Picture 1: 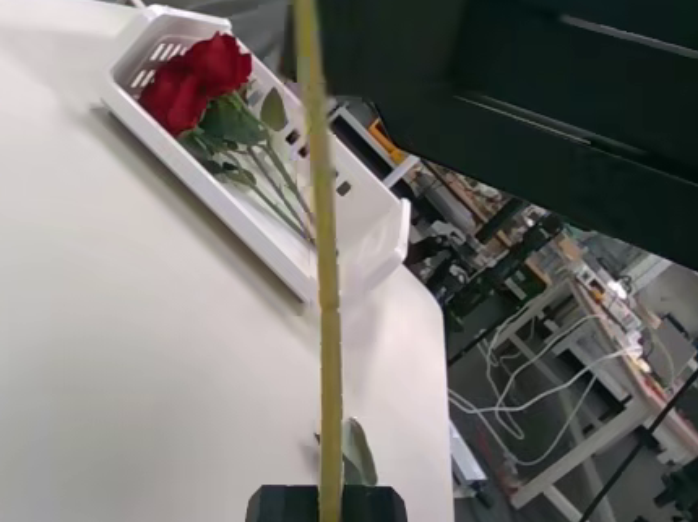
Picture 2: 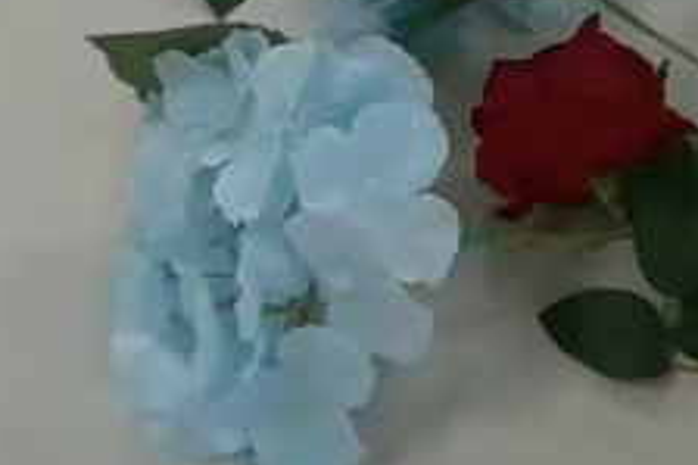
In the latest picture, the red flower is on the right.
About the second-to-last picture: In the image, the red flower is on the left.
